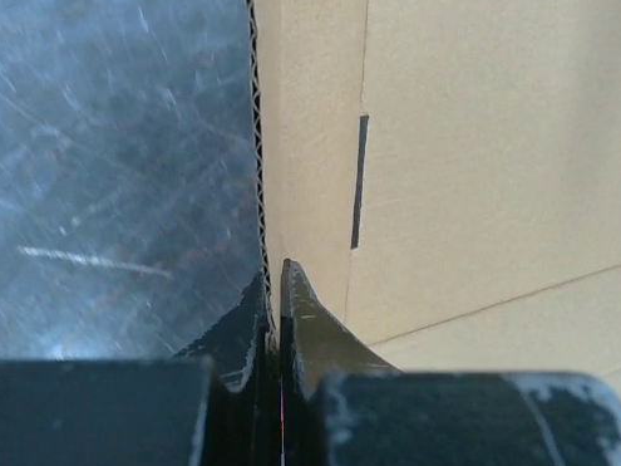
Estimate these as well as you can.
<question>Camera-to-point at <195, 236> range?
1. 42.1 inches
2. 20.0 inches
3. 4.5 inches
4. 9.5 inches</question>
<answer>4.</answer>
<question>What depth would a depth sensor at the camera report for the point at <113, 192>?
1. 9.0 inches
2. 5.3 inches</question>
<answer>1.</answer>
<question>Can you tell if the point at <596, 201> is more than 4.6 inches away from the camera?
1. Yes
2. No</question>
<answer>1.</answer>
